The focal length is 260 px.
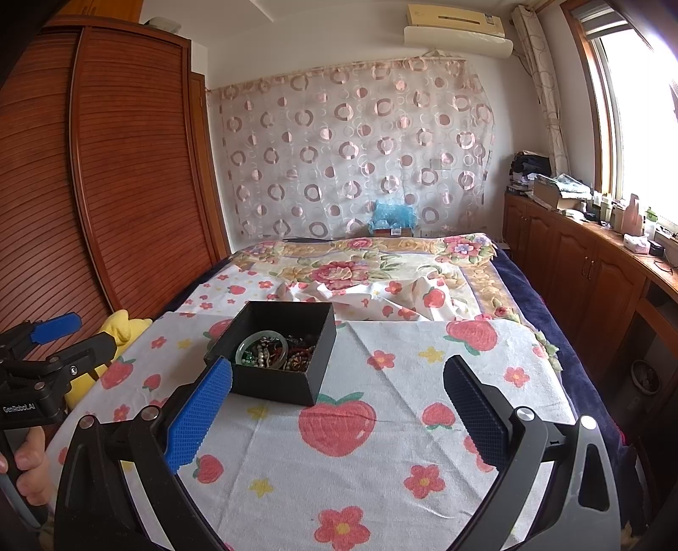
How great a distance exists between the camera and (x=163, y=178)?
0.91 m

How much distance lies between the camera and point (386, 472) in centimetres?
18.3

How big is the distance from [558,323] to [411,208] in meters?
1.36

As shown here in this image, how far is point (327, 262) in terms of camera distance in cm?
127.7

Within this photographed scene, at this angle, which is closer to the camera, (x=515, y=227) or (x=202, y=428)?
(x=202, y=428)

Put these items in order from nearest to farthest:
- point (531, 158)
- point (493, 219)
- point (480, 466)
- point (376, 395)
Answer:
point (480, 466), point (376, 395), point (531, 158), point (493, 219)

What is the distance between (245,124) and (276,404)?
2223mm

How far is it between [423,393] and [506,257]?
1.14m

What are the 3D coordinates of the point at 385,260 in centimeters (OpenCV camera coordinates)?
(22.7, -12.2, 122.6)

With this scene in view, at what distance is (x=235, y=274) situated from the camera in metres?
1.15

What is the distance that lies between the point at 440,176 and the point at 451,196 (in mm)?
179

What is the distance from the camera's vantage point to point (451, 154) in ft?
5.45

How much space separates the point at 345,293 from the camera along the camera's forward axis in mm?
930

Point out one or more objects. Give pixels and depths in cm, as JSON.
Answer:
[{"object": "jewelry", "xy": [276, 352], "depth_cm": 31.1}]

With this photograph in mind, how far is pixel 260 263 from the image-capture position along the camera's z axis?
4.183 ft

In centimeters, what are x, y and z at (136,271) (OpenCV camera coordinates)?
(-79.0, -5.6, 80.2)

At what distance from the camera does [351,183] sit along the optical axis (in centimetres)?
193.6

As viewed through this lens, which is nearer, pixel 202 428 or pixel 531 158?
pixel 202 428
